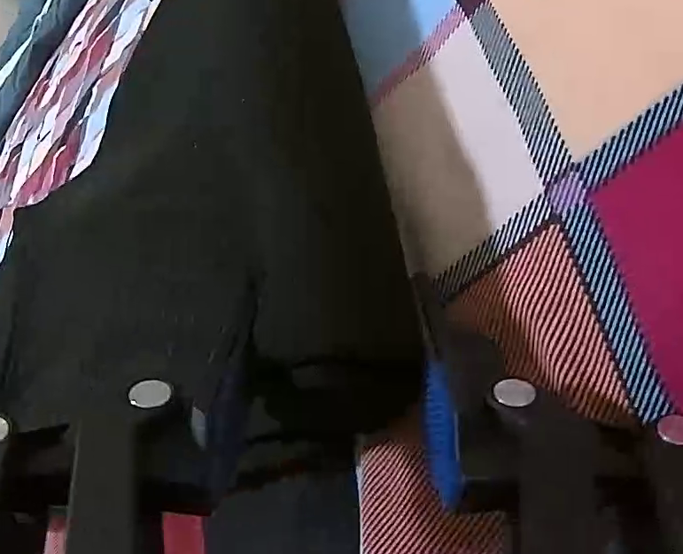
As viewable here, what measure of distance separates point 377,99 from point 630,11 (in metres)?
0.074

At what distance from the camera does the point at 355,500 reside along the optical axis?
0.380 ft

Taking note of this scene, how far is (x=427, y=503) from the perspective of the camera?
0.103m

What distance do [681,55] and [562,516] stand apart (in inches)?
3.09

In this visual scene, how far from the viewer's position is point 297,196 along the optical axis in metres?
0.109

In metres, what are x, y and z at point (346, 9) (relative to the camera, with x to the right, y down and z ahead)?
(0.002, -0.092, 0.171)

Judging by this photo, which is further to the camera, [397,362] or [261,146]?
[261,146]

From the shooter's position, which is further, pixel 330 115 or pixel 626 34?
pixel 330 115

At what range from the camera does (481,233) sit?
0.107 m

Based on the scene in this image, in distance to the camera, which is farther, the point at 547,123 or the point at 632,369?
the point at 547,123

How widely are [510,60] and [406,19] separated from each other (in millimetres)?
46

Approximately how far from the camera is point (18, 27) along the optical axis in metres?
0.990

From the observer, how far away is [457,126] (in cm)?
11.9

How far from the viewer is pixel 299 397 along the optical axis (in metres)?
0.101

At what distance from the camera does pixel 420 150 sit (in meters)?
0.127

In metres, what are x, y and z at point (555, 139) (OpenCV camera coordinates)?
(0.042, -0.025, 0.097)

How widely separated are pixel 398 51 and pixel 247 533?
141 mm

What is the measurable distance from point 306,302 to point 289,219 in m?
0.019

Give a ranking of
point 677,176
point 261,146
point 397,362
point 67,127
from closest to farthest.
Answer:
point 677,176, point 397,362, point 261,146, point 67,127

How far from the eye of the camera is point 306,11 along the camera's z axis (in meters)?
0.135

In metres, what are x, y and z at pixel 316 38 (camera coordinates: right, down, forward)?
(-0.006, -0.061, 0.131)

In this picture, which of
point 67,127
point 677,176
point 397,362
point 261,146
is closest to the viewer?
point 677,176

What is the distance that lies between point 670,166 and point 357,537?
9.7 cm
